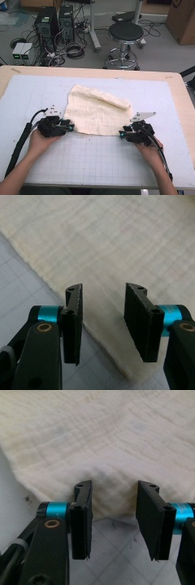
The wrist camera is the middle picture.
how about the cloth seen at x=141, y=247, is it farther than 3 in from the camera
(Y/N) Y
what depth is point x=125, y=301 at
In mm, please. 96 mm
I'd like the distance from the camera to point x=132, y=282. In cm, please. 12.4 cm
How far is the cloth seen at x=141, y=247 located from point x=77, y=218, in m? 0.062 m
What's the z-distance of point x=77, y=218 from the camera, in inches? 6.1 in
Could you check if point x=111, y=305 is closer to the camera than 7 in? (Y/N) Y
